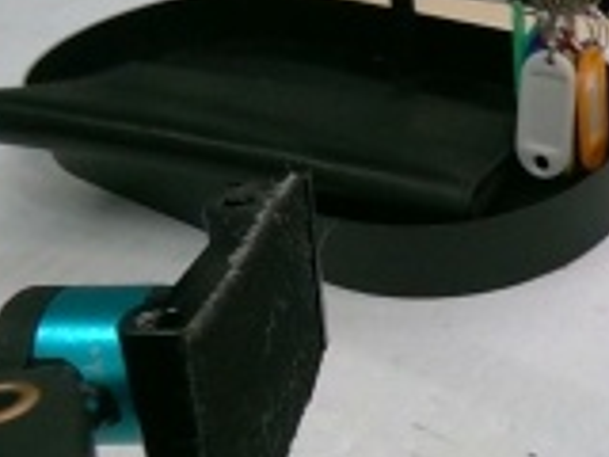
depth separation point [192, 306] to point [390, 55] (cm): 33
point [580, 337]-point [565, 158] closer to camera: point [580, 337]
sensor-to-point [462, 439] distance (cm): 22
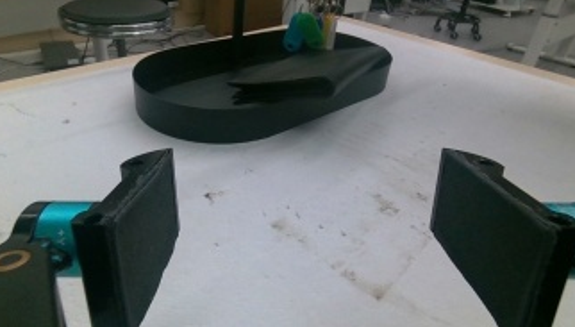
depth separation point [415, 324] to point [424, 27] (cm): 323
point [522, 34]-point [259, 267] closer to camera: point [259, 267]
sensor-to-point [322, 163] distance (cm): 30
